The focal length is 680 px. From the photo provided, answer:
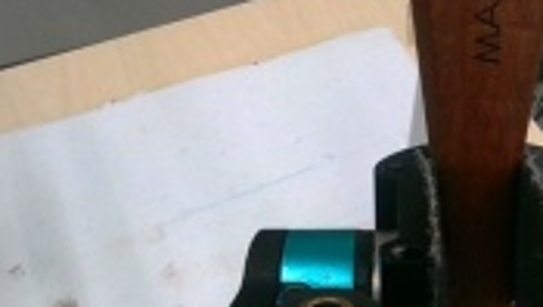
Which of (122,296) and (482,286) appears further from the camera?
(122,296)

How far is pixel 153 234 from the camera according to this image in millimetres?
528

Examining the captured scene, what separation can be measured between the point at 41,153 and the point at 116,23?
108.9 centimetres

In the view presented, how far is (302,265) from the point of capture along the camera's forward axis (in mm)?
84

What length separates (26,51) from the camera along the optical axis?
5.195ft

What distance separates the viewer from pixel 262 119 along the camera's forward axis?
23.23 inches

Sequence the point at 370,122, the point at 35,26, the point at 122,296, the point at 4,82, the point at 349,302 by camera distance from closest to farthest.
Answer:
the point at 349,302 < the point at 122,296 < the point at 370,122 < the point at 4,82 < the point at 35,26

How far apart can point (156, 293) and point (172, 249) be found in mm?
35

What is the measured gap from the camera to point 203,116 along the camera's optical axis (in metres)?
0.597

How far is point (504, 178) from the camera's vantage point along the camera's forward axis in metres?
0.092

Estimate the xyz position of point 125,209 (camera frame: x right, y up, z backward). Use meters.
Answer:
(-0.107, -0.043, -0.543)

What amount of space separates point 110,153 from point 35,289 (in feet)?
0.408

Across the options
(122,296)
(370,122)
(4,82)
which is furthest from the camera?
(4,82)

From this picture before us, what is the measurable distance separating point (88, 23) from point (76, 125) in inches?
42.82

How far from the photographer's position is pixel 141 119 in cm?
60.1

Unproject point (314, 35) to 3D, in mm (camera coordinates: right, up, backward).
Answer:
(45, 115, -670)

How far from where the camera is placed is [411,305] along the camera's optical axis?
74 mm

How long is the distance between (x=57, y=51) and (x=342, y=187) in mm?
1182

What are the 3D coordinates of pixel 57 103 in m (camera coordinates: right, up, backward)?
(-0.182, 0.043, -0.639)

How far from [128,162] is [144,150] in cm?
1.6

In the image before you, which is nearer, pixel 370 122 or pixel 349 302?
pixel 349 302

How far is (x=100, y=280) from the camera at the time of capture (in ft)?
1.665
